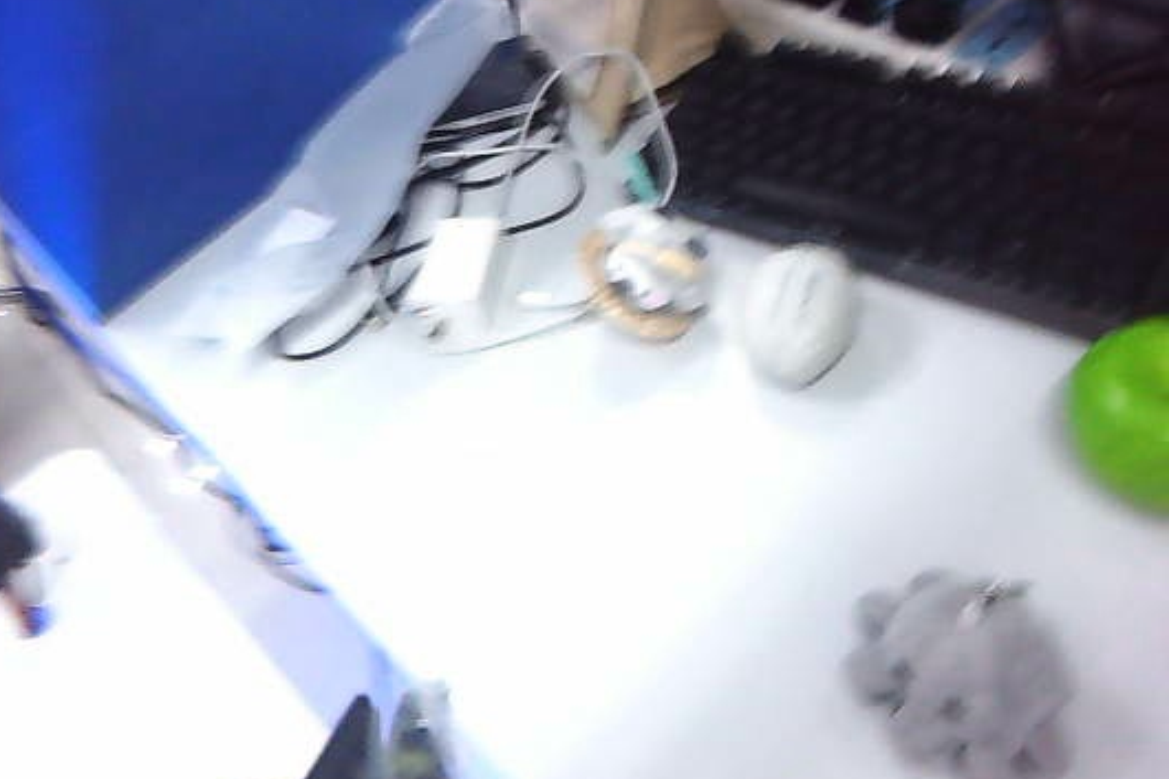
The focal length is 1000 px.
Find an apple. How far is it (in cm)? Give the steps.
Pixel: (1121, 374)
Edges: (1119, 329), (1119, 493)
Apparent size = 493 - 329 = 164 px
Physical size ≈ 6.8 cm
Distance from the camera = focal length × physical size / apparent size = 1000 × 6.8 / 164 = 41.5 cm
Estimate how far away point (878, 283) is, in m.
0.55
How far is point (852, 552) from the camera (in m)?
0.46
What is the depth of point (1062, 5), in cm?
60.3
